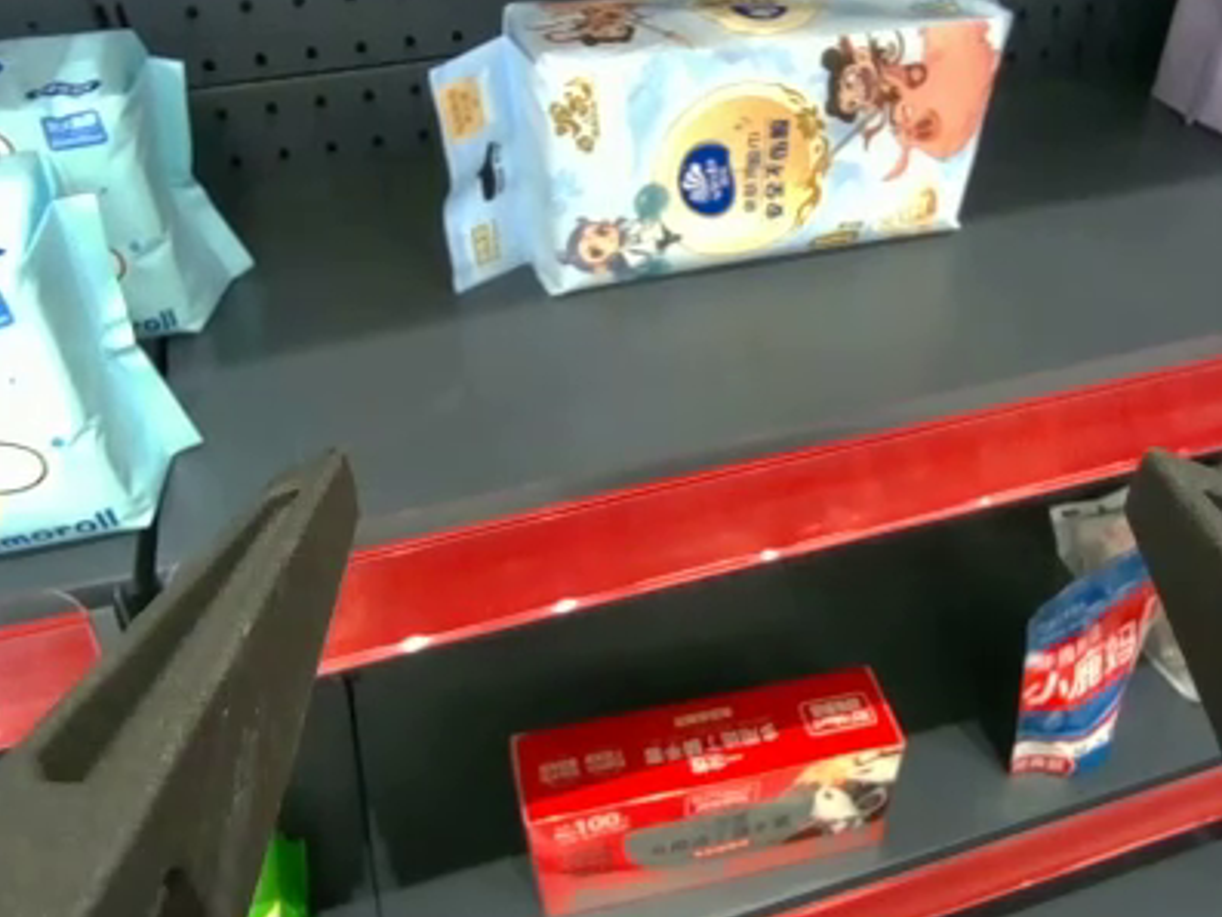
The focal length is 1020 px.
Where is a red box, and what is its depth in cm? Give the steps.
Pixel: (706, 789)
Edge pixels: (528, 827), (900, 753)
Apparent size = √((900 - 528)² + (827 - 753)²) = 379 px
Physical size ≈ 23.4 cm
Depth = focal length × physical size / apparent size = 1020 × 23.4 / 379 = 63.0 cm
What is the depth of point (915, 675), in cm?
82.2
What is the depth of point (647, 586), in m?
0.381
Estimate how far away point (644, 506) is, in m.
0.367
